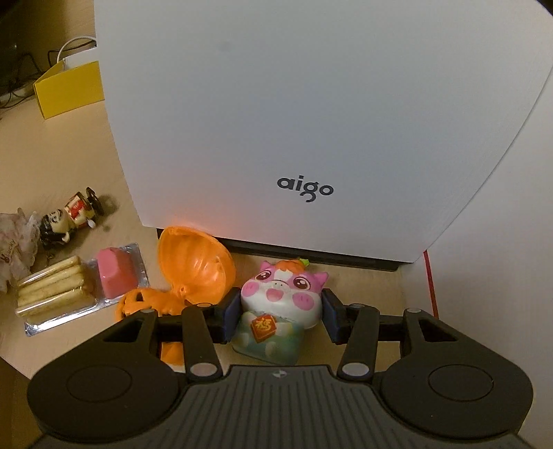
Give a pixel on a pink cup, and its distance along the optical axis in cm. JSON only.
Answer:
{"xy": [117, 273], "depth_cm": 15.4}

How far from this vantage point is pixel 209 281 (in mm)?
168

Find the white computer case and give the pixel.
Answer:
[294, 121]

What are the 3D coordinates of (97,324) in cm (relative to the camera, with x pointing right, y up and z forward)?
(-13.5, -7.1, 14.6)

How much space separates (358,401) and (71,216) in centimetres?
24.7

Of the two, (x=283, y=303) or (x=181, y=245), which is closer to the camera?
(x=283, y=303)

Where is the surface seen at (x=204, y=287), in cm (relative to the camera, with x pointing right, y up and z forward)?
(-5.1, -3.9, 16.6)

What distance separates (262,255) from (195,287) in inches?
2.27

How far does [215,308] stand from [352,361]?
63 mm

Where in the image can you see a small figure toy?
(69, 216)

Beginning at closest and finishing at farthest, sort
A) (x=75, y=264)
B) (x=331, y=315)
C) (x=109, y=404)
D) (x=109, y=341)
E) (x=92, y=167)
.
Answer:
1. (x=109, y=404)
2. (x=109, y=341)
3. (x=331, y=315)
4. (x=75, y=264)
5. (x=92, y=167)

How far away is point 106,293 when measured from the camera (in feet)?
0.508

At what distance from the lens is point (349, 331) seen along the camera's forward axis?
0.302 feet

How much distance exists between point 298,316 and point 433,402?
0.262ft

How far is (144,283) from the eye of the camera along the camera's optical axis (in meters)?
0.169

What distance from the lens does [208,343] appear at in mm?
68

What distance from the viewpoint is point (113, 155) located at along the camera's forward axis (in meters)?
0.242

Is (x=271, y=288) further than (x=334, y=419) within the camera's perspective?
Yes

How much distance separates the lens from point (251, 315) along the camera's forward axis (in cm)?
11.5

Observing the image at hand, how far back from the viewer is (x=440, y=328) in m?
0.068

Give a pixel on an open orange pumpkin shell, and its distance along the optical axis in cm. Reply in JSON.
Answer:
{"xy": [194, 266], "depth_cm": 17.2}

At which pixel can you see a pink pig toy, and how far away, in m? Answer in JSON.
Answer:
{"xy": [282, 294], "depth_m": 0.118}
